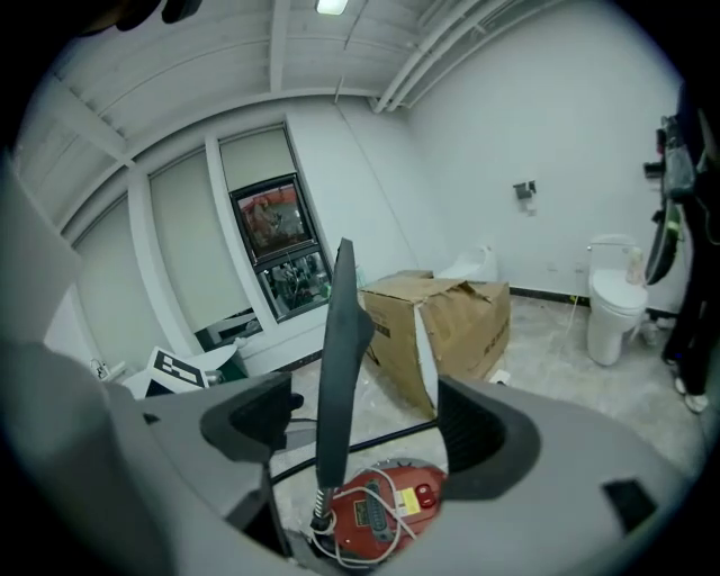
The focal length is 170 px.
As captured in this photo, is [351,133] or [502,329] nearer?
[502,329]

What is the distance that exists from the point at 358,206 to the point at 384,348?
4.405ft

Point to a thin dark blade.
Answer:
[334, 360]

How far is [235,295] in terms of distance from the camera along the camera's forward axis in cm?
142.2

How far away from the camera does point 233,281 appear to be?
1.402m

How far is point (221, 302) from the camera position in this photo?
137.0 centimetres

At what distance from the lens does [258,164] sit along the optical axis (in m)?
1.326

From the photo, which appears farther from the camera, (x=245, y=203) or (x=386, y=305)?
(x=245, y=203)

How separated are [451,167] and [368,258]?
136.0 centimetres

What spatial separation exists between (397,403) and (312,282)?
1.366 metres

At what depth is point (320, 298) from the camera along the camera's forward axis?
1.808 metres

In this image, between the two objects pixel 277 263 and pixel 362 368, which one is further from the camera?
pixel 277 263

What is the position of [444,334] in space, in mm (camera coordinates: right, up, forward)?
(319, -172, 612)

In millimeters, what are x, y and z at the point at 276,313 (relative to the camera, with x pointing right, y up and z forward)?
(-898, -237, 1646)

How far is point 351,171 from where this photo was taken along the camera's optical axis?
58.92 inches

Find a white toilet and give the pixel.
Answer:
(612, 298)

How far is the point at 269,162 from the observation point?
4.476 ft

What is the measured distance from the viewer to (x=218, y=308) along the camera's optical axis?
136.6 cm

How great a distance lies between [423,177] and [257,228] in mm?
1977
